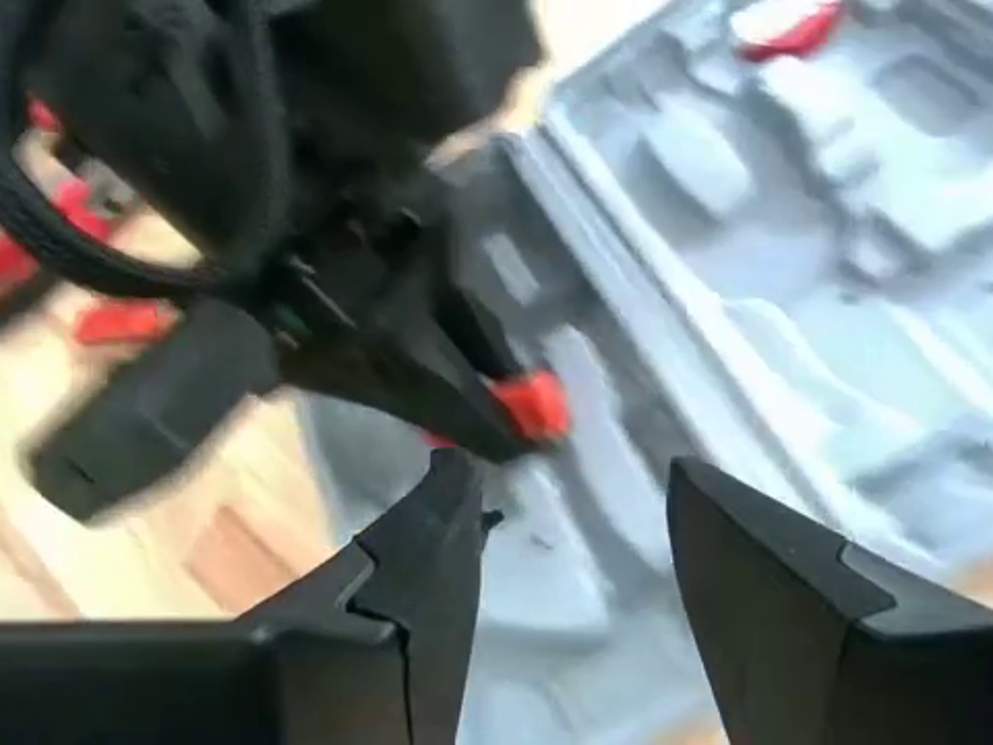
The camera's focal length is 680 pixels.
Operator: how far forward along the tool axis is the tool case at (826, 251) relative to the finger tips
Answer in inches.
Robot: 4.6 inches
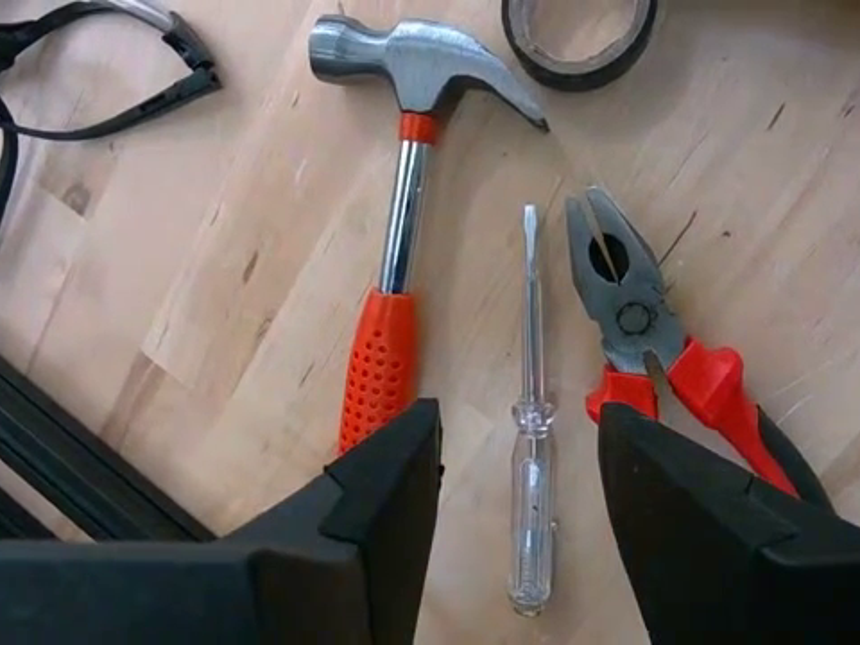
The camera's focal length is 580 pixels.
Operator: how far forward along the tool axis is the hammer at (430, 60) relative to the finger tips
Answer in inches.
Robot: 3.7 inches
